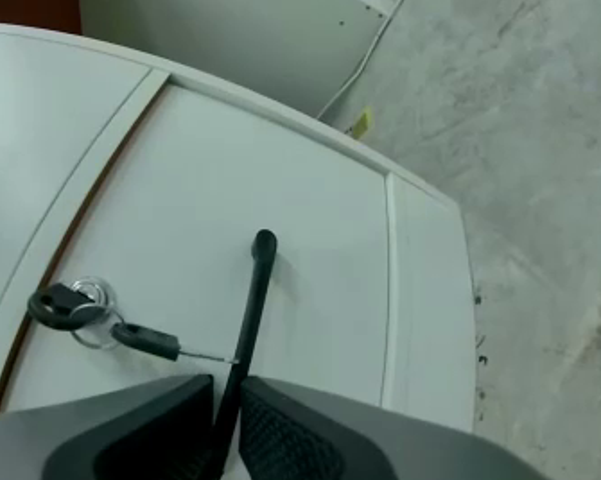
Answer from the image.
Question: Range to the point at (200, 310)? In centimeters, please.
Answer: Roughly 11.0 cm.

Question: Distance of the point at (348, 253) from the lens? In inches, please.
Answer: Roughly 6.5 in.

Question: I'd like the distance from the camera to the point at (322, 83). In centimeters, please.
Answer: Roughly 64.4 cm.

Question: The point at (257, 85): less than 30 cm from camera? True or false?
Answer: False.

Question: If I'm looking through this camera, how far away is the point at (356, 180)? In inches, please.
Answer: Roughly 7.6 in.

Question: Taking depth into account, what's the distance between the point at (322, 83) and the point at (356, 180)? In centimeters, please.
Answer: Roughly 57.0 cm.

